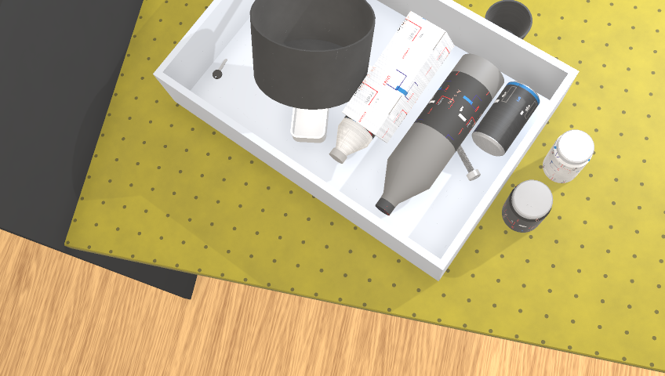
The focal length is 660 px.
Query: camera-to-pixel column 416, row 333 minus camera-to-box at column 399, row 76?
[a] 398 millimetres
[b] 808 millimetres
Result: b
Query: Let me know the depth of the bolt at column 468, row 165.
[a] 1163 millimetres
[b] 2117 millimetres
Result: a
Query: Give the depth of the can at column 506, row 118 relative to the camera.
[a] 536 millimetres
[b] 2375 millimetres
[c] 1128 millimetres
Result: c
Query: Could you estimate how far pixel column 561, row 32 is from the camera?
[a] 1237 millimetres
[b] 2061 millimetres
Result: a
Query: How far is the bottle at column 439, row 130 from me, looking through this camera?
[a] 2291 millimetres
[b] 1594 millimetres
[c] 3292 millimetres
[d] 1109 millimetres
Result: d
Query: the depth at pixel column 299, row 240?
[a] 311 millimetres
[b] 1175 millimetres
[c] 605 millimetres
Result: b
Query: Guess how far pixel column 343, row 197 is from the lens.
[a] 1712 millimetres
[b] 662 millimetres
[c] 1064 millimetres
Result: c
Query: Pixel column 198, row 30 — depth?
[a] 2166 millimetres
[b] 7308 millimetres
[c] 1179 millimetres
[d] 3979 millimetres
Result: c
